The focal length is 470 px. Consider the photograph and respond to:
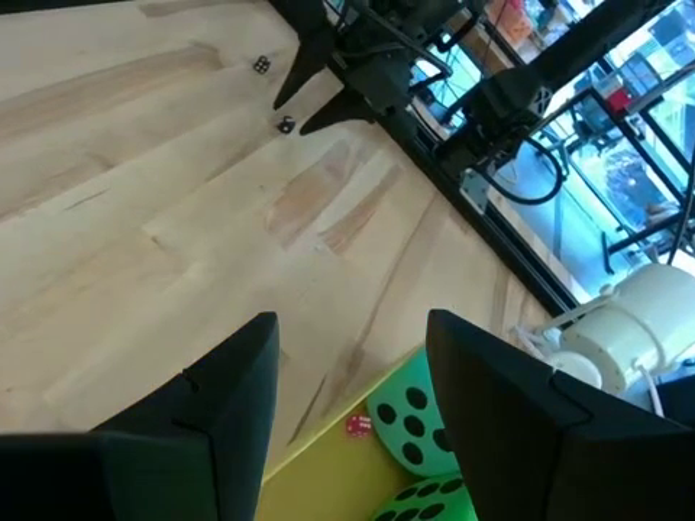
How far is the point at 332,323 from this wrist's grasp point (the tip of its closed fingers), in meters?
0.296

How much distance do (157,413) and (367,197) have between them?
1.626 feet

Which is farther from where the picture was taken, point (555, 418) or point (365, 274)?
point (365, 274)

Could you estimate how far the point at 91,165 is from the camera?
319mm

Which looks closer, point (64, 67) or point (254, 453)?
point (254, 453)

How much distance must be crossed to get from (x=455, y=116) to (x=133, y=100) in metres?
0.545

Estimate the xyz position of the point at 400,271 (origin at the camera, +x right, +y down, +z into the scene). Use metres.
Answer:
(0.055, 0.012, 0.513)

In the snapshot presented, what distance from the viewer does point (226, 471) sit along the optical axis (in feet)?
0.218

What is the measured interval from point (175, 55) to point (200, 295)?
0.838 ft

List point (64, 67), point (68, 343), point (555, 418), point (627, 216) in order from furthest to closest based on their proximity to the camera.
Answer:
point (627, 216) > point (64, 67) > point (68, 343) > point (555, 418)

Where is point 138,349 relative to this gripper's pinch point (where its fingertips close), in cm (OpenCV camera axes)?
(-12.9, 3.5, 16.8)

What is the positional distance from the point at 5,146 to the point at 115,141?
7.6 cm

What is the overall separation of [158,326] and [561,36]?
1.796 ft

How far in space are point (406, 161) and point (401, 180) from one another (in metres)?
0.052

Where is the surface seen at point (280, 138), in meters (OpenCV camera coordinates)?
(-0.070, -0.127, 0.490)

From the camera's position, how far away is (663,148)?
12.380 ft

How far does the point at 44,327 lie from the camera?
0.813 feet

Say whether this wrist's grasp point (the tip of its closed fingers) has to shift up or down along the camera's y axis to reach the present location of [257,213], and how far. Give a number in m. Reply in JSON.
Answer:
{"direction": "up", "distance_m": 0.059}

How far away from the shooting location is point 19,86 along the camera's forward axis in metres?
0.311

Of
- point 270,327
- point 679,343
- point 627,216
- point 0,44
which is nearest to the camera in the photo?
point 270,327

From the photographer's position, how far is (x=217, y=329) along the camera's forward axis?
0.323 meters

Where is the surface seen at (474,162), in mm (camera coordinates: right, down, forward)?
(173, -134, 664)

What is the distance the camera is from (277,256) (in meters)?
0.399

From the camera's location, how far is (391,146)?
25.88 inches

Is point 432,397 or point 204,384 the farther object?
point 432,397

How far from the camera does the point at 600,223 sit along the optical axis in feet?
13.643

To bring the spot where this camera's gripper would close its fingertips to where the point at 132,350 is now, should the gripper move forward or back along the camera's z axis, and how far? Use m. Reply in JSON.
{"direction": "forward", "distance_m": 0.165}
